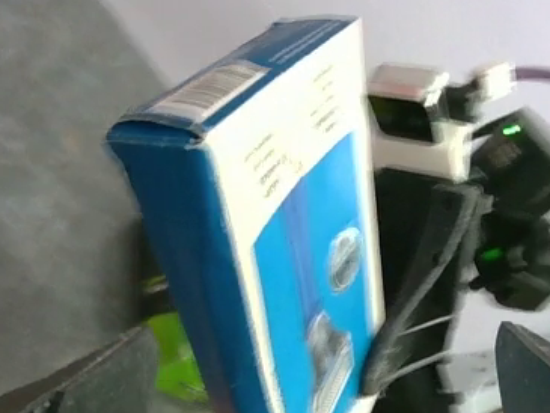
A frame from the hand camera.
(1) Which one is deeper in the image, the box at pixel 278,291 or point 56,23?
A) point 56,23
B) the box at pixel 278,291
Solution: A)
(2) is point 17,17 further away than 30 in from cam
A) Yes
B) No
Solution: B)
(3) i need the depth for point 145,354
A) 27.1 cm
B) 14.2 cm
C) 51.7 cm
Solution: B)
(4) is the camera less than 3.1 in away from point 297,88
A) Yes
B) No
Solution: B)
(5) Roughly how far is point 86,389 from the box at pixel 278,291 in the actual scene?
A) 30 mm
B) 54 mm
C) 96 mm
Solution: C)
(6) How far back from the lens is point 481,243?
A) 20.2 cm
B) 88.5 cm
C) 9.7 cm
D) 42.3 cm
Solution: D)
